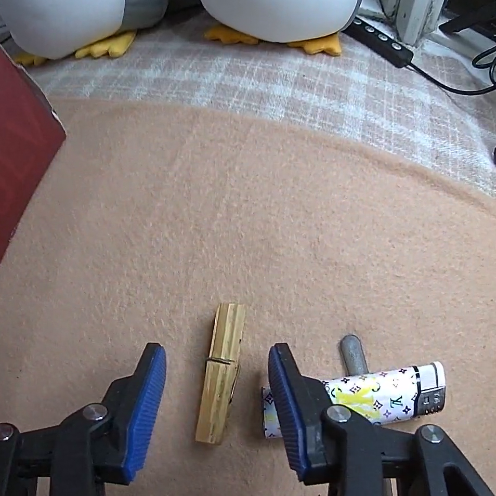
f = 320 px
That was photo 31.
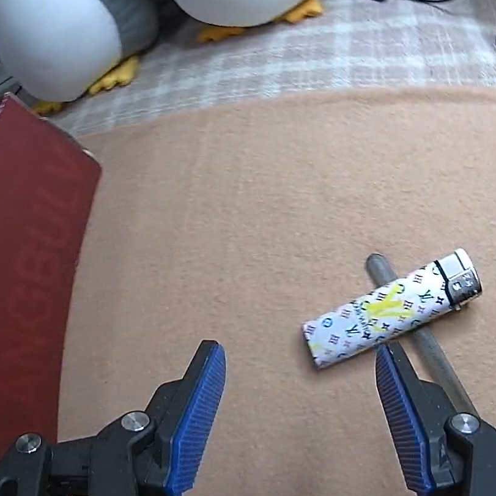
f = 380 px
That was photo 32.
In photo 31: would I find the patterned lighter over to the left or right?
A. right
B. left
A
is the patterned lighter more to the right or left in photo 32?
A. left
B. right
B
